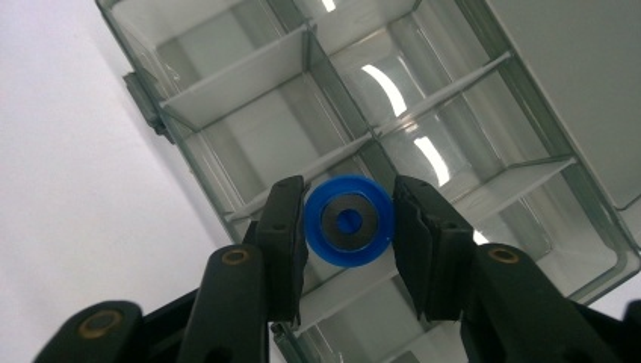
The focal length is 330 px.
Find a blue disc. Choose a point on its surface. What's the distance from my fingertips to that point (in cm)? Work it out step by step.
Where the fingertips would meet: at (345, 200), depth ≈ 11.2 cm
Blue disc: at (348, 206), depth ≈ 8.7 cm
Forward = object depth − fingertip depth = 8.7 − 11.2 = -2.5 cm
Right of the fingertips ≈ -0.1 cm
Down from the fingertips ≈ 0.0 cm
Total distance = √(forward² + right² + down²) = √((-2.5)² + (-0.1)² + 0.0²) = 2.5 cm
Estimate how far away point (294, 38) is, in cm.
12.5
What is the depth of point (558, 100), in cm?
16.3
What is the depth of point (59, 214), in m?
0.156
